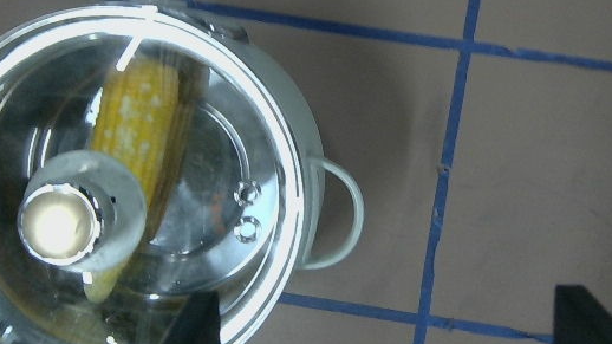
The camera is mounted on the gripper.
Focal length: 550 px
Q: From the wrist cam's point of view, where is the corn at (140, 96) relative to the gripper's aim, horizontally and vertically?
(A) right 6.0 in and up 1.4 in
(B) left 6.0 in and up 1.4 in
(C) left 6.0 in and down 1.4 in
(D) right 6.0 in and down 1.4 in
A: B
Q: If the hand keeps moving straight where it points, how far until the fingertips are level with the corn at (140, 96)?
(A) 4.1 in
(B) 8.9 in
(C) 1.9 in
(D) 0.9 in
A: B
